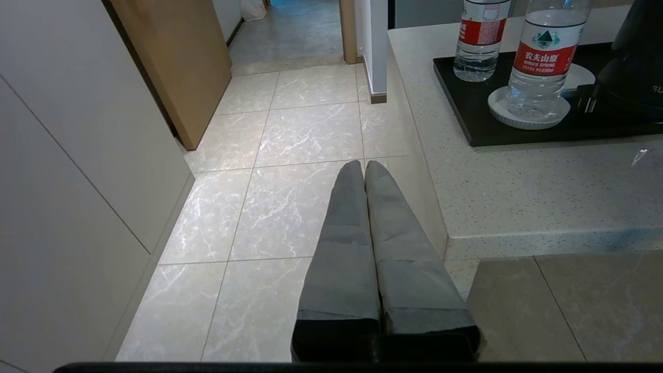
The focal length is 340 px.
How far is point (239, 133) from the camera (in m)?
2.204
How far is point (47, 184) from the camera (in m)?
0.944
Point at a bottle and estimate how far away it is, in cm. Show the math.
Location: (484, 16)
Edges: (459, 36), (500, 42)
Span in pixels = sqrt((500 - 459)^2 + (42 - 36)^2) = 41 px
Real span: about 6.1 cm
Depth = focal length * real span / span in pixels = 340 * 6.1 / 41 = 50.6 cm
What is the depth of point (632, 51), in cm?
43.5
